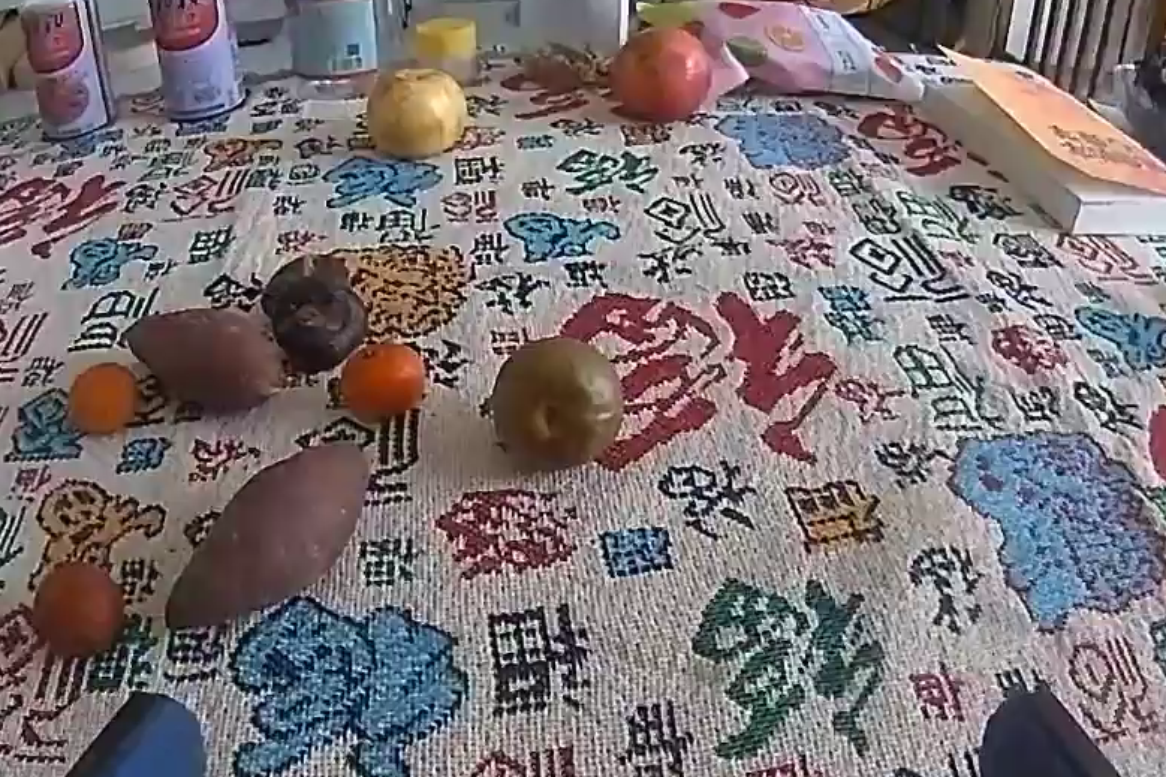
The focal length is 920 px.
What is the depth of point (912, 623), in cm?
28.5
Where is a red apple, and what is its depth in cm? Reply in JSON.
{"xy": [659, 77], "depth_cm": 57.6}
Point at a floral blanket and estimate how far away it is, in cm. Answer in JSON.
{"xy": [591, 746], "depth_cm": 25.4}
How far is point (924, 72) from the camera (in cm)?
72.4
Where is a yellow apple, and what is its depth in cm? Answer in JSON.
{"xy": [418, 104], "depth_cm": 53.2}
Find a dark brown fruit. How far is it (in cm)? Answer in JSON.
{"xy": [559, 394], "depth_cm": 32.0}
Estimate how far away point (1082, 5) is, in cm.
188.1
